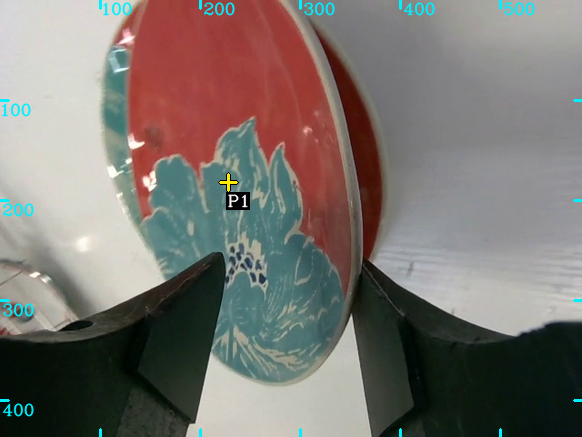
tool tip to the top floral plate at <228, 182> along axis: 6.0 centimetres
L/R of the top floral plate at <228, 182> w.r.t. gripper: Left
